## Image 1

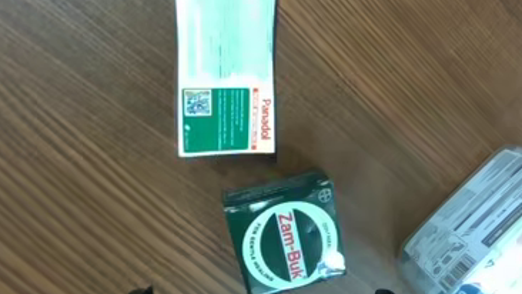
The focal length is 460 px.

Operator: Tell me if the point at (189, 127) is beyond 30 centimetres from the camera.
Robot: No.
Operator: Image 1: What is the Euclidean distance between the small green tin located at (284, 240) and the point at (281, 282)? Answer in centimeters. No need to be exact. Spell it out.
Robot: Three centimetres.
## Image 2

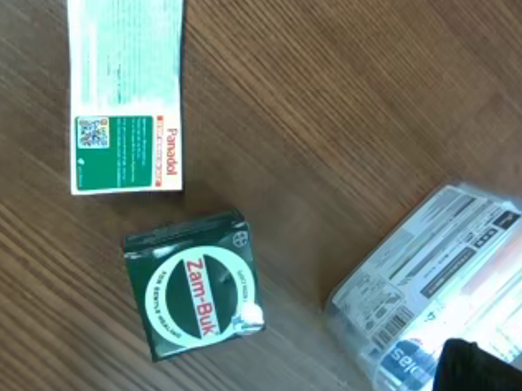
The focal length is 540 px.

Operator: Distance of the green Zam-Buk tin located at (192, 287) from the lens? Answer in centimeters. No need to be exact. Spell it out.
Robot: Twenty-six centimetres.
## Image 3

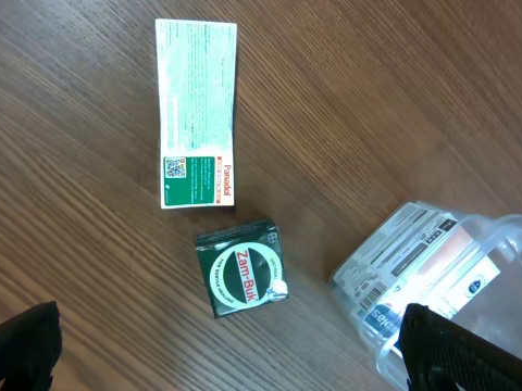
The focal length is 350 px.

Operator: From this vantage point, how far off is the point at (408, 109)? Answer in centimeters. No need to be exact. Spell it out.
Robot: Thirty centimetres.
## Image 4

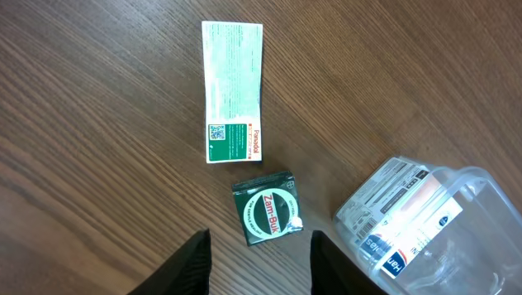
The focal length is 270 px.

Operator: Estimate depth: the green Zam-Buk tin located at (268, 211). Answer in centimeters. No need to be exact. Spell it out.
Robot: Twenty-six centimetres.
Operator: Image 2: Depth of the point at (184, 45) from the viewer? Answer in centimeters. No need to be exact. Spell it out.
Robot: Twenty-six centimetres.
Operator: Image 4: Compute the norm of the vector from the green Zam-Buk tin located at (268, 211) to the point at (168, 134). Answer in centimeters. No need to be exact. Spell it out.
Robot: Twelve centimetres.
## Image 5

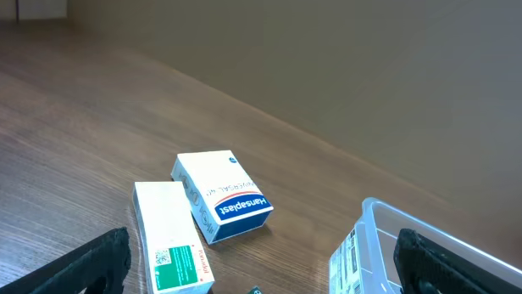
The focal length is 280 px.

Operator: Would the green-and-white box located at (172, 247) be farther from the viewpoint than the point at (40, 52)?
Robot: No.
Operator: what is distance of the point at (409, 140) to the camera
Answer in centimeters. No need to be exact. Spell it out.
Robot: Fifty-nine centimetres.
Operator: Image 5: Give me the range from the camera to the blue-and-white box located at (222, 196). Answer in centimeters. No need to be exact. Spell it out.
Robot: Thirty centimetres.
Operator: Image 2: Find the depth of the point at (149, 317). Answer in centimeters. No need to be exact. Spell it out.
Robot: Twenty-six centimetres.
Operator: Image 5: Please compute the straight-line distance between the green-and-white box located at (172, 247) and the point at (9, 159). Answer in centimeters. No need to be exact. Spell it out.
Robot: Twenty centimetres.
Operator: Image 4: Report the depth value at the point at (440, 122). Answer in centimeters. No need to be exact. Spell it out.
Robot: Thirty-one centimetres.
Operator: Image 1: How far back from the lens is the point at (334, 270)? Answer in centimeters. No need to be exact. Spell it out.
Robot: Twenty-seven centimetres.
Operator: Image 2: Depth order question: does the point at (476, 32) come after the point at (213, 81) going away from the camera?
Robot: Yes.
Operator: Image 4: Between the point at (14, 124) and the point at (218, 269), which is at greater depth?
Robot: The point at (218, 269).
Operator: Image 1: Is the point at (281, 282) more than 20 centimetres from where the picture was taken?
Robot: Yes.
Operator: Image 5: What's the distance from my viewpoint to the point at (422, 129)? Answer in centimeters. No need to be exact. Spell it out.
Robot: Fifty-seven centimetres.
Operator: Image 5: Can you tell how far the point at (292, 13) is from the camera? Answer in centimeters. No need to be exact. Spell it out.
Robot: Fifty-two centimetres.
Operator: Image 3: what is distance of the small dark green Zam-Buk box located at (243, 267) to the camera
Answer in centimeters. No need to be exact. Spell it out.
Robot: Twenty-six centimetres.
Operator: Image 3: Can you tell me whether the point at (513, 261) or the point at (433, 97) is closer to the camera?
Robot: The point at (433, 97).
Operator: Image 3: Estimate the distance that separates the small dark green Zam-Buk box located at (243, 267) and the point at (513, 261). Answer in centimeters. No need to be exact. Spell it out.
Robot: Twenty-eight centimetres.
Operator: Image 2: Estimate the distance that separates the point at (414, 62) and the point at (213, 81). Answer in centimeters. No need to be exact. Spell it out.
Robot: Eleven centimetres.
